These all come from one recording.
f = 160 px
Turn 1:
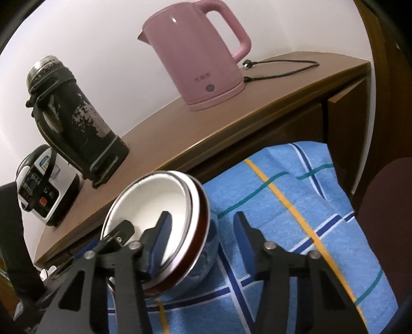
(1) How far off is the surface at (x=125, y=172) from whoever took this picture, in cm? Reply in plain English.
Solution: 26.2 cm.
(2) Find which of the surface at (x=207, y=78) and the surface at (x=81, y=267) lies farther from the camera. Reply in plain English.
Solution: The surface at (x=207, y=78) is deeper.
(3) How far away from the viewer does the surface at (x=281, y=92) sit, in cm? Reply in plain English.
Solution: Roughly 20.2 cm from the viewpoint.
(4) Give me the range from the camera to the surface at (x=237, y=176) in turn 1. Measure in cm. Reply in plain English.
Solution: Close to 19.5 cm.
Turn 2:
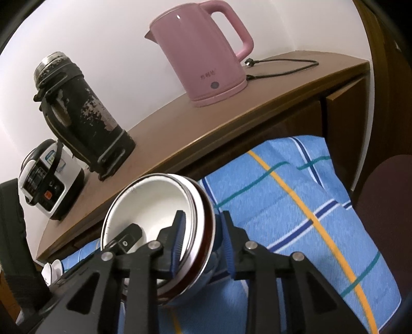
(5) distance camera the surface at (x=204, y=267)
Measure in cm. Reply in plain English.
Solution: Depth: 8.6 cm.
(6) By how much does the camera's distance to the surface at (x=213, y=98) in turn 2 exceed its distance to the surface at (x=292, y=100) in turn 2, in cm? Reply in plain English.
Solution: Just about 8.1 cm.
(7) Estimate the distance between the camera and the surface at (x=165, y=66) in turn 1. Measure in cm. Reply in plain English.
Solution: About 26.3 cm.
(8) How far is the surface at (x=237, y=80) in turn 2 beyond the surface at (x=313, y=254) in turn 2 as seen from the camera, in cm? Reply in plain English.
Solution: It's 17.7 cm farther away.
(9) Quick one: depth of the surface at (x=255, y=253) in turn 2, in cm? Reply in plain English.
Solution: The surface at (x=255, y=253) in turn 2 sits about 7.0 cm away.
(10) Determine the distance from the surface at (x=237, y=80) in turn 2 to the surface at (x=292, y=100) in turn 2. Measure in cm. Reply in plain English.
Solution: Around 12.2 cm.
